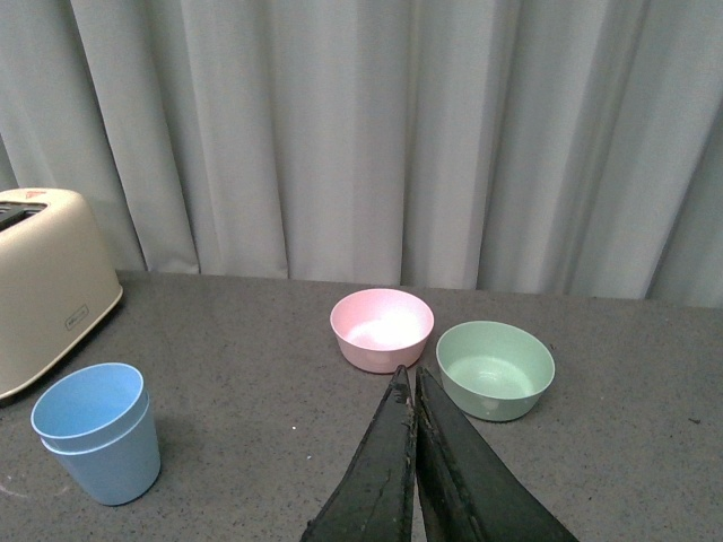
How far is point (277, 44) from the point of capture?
0.531m

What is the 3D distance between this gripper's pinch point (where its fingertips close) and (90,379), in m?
0.365

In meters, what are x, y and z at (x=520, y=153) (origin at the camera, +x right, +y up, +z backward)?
(0.210, 0.165, -0.597)

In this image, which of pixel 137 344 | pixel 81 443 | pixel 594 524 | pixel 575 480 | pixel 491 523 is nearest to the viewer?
pixel 491 523

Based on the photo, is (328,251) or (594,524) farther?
(328,251)

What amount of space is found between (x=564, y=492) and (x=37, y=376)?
21.52 inches

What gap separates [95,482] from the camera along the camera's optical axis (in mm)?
343

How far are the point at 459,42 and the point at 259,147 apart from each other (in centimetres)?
27.2

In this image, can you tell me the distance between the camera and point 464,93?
1.738 feet

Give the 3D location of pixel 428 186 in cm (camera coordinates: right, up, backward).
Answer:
(9.1, 12.3, -61.7)

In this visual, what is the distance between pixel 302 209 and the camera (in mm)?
645

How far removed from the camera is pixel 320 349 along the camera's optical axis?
549 mm

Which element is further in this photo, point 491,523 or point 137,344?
point 137,344

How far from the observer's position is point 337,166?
590 mm

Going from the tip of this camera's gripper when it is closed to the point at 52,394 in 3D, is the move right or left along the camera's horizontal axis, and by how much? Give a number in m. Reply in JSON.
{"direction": "left", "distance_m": 0.251}

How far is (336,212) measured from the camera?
24.83 inches

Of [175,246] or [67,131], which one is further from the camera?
[175,246]

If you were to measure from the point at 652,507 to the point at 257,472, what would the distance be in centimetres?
33.6

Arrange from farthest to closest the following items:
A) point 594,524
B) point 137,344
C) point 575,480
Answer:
point 137,344
point 575,480
point 594,524

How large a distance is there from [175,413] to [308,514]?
18.4cm

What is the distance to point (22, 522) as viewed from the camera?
14.31 inches

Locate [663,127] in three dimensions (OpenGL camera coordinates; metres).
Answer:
(0.370, 0.184, -0.546)

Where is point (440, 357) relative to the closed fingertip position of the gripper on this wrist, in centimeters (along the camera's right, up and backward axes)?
(7.6, -6.5, -38.5)

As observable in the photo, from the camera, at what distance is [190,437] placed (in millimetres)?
434

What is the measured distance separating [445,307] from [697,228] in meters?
0.367

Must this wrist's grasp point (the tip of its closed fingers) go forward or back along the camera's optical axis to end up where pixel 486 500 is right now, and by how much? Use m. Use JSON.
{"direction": "back", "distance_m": 0.038}

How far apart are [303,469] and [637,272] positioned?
1.755 feet
